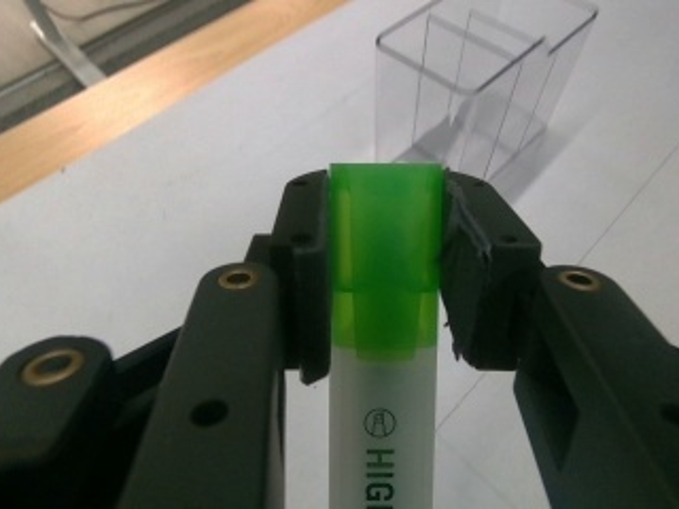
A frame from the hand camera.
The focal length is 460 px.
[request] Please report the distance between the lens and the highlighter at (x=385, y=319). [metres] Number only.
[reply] 0.106
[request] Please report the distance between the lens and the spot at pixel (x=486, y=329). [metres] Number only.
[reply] 0.087
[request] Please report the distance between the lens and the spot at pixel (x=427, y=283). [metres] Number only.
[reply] 0.106
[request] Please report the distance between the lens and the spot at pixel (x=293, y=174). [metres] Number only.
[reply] 0.317
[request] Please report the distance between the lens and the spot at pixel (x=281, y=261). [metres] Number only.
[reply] 0.084
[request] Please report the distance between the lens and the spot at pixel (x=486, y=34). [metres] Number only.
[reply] 0.257
